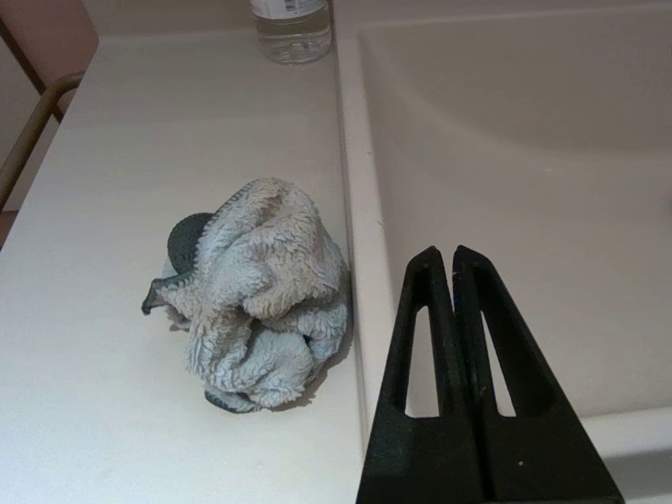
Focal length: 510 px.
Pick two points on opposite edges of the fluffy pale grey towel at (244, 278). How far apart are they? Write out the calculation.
Physical size ≈ 8.7 cm
Edge pixels: (202, 221), (315, 375)
Size in pixels = √((315 - 202)² + (375 - 221)²) = 191 px
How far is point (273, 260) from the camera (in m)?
0.22
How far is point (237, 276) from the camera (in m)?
0.21
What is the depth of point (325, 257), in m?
0.24
